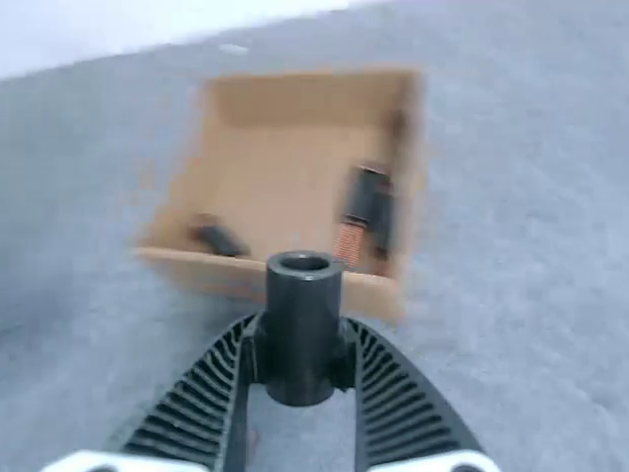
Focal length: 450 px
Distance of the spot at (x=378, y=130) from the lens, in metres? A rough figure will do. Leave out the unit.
0.33
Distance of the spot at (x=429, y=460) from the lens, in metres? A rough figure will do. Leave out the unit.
0.07
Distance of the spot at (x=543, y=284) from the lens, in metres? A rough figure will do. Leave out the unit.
0.24
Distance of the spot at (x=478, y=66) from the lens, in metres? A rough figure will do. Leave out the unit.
0.34
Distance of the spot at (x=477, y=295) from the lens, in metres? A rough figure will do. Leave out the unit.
0.25
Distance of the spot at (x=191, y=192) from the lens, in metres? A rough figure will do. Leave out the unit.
0.32
